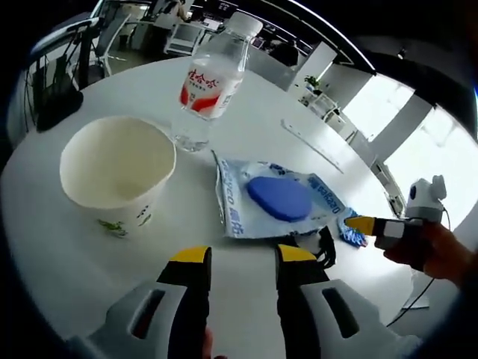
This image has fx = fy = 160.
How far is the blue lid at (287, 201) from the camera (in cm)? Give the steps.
Actual size ~ 8.9 cm
Opposite edges: (255, 177), (307, 215)
Apparent size = sqrt((307 - 255)**2 + (215 - 177)**2) = 64 px
Distance from the camera = focal length * actual size / apparent size = 160 * 8.9 / 64 = 22.2 cm
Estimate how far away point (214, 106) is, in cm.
14.4
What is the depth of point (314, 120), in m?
0.743
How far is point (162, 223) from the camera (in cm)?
12.8
